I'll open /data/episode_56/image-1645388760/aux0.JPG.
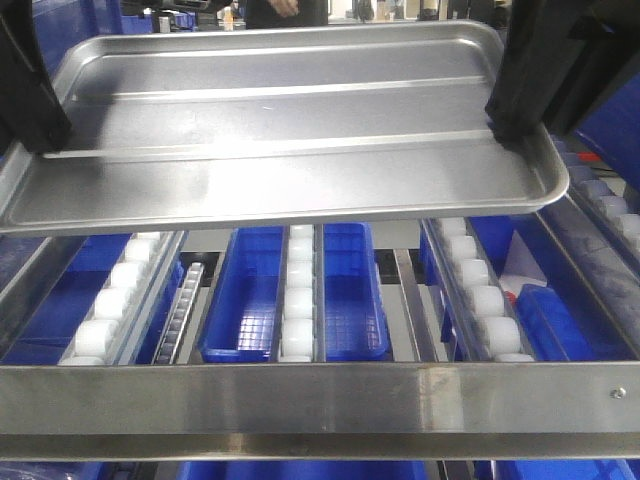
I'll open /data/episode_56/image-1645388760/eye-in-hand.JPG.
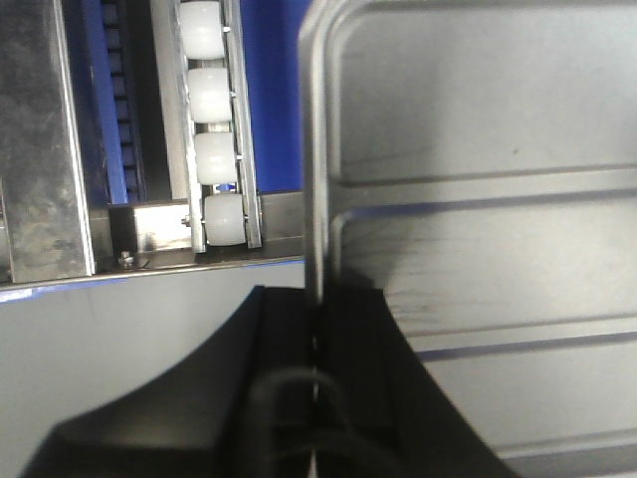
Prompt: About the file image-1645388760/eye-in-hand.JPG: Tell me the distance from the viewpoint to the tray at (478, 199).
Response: It's roughly 4.7 inches from the lens.

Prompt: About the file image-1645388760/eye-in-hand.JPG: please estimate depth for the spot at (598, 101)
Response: 4.7 inches or so.

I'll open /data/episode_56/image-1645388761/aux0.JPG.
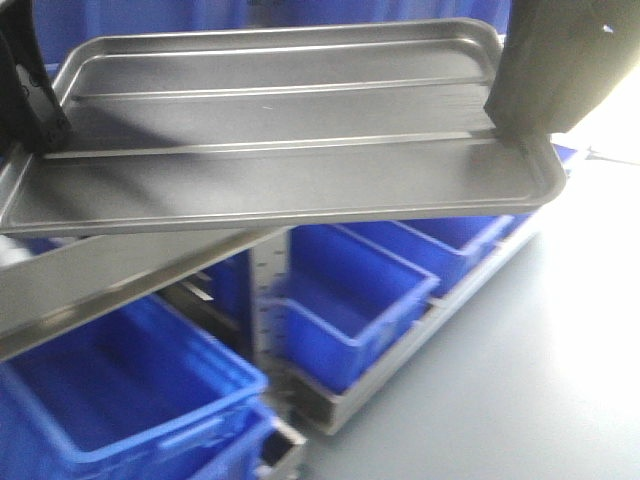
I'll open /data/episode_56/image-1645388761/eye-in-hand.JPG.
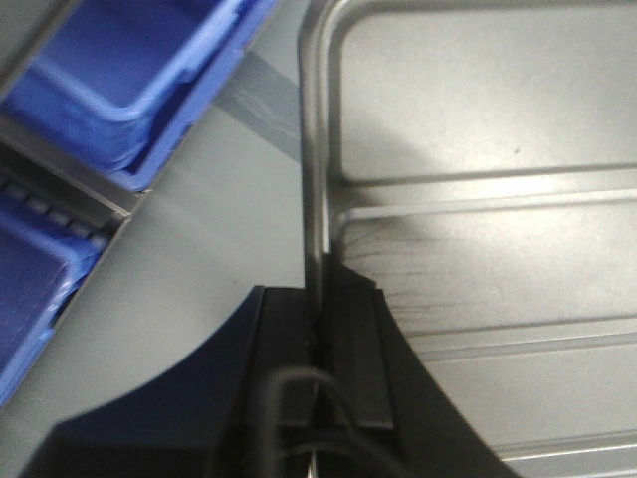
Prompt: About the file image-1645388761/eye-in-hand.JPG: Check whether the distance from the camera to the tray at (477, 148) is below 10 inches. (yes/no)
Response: Yes

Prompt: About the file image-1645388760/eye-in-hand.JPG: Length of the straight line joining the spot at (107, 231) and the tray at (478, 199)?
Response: Straight line: 8.3 inches.

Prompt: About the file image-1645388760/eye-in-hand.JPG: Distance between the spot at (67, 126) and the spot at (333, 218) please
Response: Somewhere around 6.9 inches.

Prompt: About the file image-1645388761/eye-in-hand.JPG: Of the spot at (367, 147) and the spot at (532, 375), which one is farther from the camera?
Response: the spot at (532, 375)

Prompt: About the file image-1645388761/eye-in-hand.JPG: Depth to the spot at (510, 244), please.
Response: Depth: 5.5 inches.

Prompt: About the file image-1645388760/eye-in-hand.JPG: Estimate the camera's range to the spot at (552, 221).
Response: I'd say 4.9 inches.

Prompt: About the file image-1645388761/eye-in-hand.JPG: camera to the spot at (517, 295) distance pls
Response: Estimated at 5.7 inches.

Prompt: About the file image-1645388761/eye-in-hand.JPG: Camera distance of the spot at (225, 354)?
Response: Depth: 3.2 inches.

